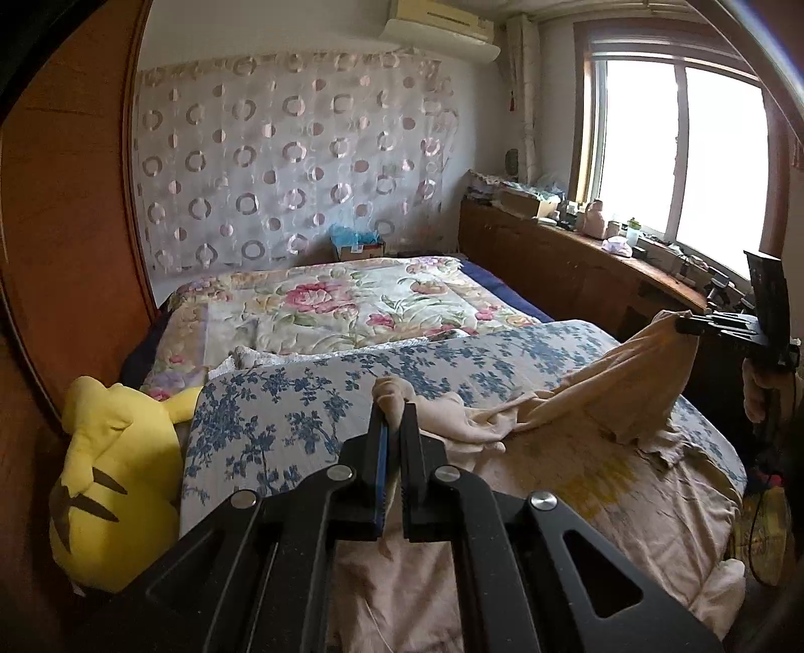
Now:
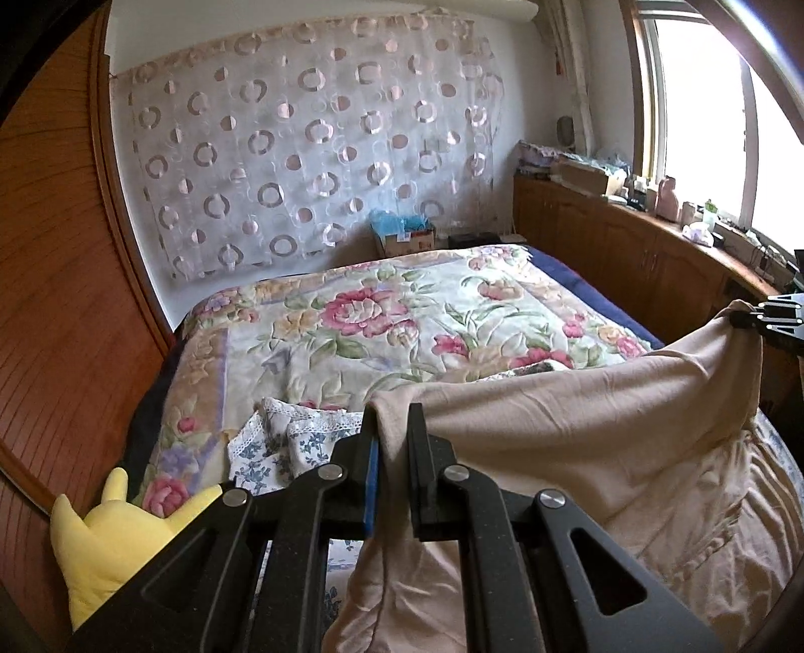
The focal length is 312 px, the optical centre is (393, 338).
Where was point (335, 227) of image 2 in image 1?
[299, 237]
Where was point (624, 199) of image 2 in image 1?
[555, 220]
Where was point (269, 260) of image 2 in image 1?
[239, 262]
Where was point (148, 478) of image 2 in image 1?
[144, 389]
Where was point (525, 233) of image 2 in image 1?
[466, 252]
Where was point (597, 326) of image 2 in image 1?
[507, 314]
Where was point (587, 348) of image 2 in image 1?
[493, 327]
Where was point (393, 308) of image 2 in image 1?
[340, 296]
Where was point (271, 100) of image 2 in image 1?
[257, 119]
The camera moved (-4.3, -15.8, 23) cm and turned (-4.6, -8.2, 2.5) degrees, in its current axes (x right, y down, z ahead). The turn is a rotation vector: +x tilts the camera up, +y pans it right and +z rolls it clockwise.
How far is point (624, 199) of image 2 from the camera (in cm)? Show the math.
Same point in image 1: (555, 220)
Lens distortion: too large to triangulate
Estimated depth ≈ 118.8 cm
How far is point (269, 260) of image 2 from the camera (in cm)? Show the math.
Same point in image 1: (239, 262)
Lens distortion: too large to triangulate
Estimated depth ≈ 164.3 cm
